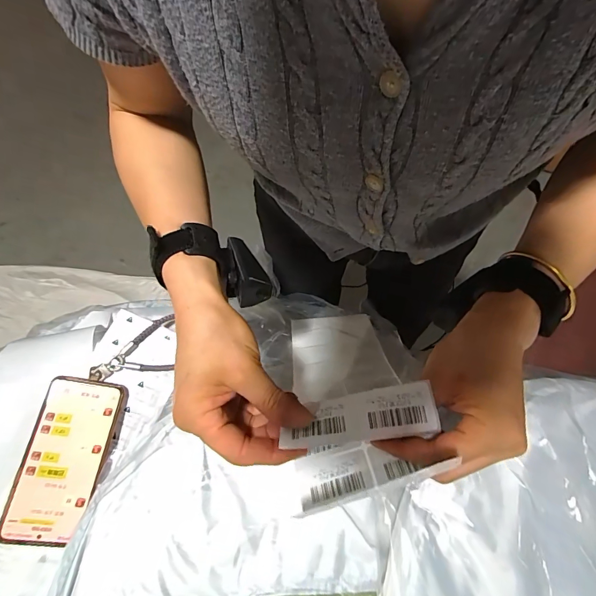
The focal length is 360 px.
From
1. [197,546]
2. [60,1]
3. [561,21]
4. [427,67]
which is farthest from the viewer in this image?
[197,546]

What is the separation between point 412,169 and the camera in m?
0.204

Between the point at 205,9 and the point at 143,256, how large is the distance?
130.1cm

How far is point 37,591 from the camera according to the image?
0.359 meters

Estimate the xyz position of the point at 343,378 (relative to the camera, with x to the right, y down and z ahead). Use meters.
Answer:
(0.047, 0.083, 0.372)

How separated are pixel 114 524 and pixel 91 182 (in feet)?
6.076

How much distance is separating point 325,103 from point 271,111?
2.9 cm

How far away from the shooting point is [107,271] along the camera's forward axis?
126.9 cm

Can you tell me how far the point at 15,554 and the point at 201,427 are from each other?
0.314 metres

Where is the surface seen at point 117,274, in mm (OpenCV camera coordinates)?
(-638, -82, 1260)

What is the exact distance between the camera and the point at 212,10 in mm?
162

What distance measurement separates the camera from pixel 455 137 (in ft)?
0.586

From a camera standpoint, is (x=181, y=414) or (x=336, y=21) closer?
(x=336, y=21)

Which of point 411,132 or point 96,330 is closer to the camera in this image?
point 411,132

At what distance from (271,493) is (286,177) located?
32.0 cm

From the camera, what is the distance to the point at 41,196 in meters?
1.594

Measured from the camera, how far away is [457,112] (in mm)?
169

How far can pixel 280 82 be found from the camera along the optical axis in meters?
0.178

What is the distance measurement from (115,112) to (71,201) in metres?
1.670

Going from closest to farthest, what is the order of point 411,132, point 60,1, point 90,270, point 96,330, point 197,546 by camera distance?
point 411,132
point 60,1
point 197,546
point 96,330
point 90,270

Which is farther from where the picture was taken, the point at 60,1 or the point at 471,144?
the point at 60,1

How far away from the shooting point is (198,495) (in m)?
0.373

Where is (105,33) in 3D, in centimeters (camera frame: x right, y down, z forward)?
(-12.5, -17.2, 22.7)
